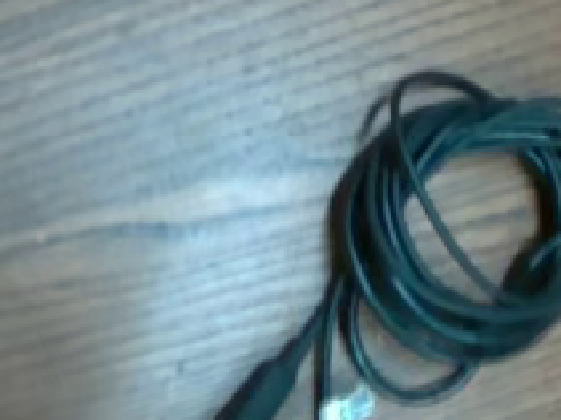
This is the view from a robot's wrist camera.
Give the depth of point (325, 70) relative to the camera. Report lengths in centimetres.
Approx. 31.2 cm
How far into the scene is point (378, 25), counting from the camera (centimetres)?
Approx. 31.7 cm
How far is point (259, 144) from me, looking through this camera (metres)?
Approx. 0.304 m
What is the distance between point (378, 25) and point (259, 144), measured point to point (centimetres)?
Approx. 6.5 cm
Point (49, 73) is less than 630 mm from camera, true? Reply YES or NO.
YES
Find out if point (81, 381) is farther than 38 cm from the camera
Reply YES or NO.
NO
